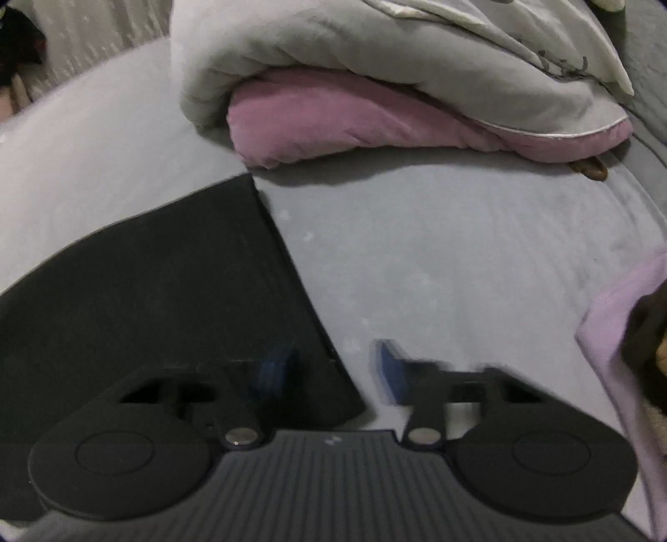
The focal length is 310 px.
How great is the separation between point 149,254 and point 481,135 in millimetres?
311

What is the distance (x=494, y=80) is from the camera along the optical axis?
19.7 cm

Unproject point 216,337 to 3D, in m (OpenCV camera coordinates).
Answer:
(-0.070, 0.038, 0.172)

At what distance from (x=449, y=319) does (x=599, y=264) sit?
170mm

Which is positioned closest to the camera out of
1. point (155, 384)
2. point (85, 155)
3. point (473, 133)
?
point (155, 384)

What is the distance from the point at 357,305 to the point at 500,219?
0.147 m

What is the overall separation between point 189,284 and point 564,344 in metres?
0.266

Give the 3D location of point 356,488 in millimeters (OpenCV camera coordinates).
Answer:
(4, 37, 43)

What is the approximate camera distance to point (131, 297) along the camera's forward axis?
18.7 centimetres

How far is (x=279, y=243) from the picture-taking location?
0.213 meters

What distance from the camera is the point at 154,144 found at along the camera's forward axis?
1.066ft

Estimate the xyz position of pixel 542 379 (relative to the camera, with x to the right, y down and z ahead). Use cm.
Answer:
(13.6, 7.0, 16.3)

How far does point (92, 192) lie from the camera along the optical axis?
286 mm

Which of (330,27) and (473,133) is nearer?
(330,27)

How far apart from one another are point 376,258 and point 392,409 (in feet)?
0.339

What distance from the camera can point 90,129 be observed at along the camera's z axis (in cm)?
39.4

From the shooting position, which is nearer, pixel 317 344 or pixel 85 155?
pixel 317 344

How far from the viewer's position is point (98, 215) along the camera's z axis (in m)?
0.263

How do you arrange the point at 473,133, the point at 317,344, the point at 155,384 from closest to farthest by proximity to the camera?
1. the point at 155,384
2. the point at 317,344
3. the point at 473,133

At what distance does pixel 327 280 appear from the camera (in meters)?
0.209

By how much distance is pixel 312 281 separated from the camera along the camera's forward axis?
209 mm

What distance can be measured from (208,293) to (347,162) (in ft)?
0.558

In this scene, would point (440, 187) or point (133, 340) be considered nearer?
point (133, 340)
